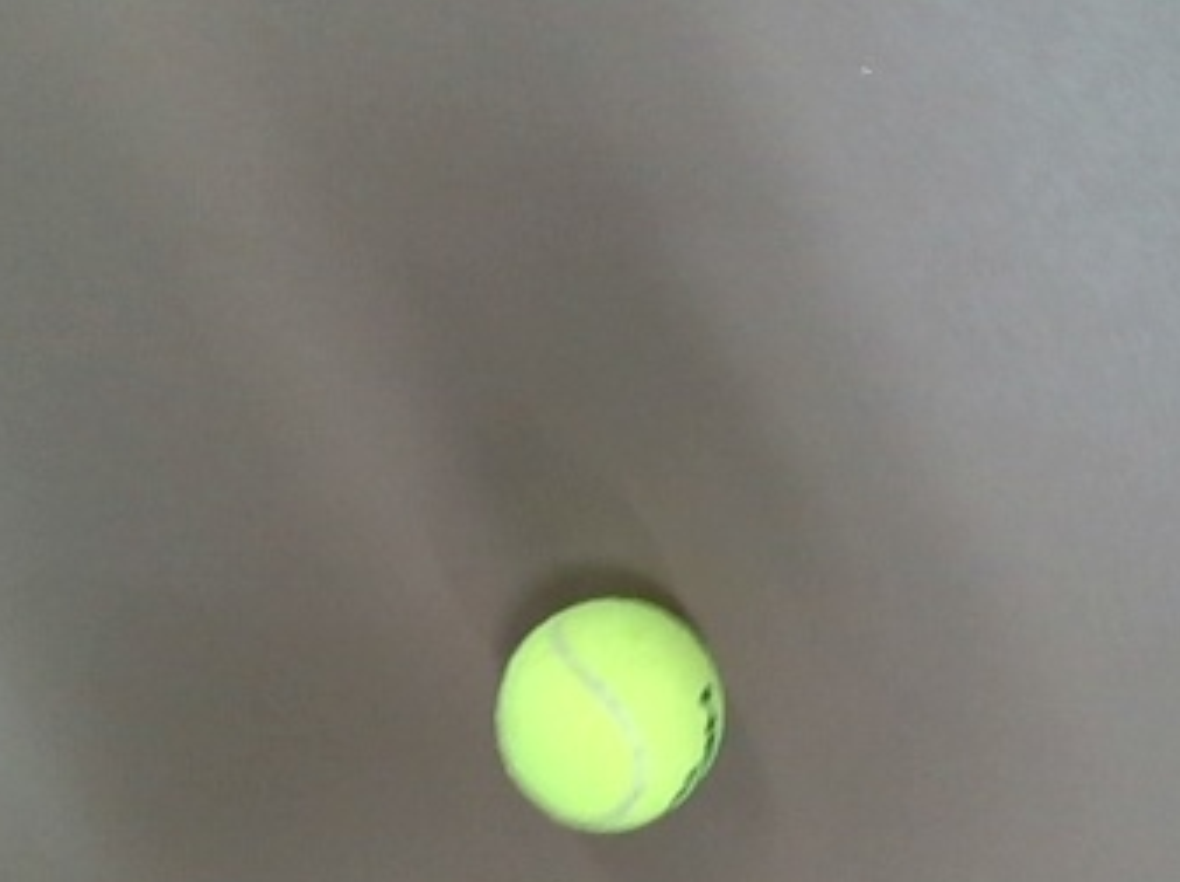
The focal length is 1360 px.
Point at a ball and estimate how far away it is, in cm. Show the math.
Position in the image: (614, 705)
Opposite edges: (611, 600), (611, 831)
Size in the image = 831 - 600 = 231 px
True size ≈ 6.3 cm
Depth = focal length * true size / size in the image = 1360 * 6.3 / 231 = 37.1 cm
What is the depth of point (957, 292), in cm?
38.5
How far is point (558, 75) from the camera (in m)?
0.391
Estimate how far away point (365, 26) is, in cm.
39.7
